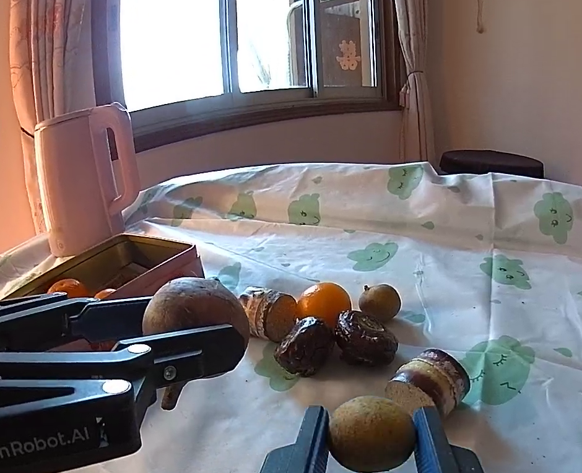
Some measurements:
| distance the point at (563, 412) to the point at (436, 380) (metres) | 0.076 |
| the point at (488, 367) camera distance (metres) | 0.183 |
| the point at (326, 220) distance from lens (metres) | 0.445 |
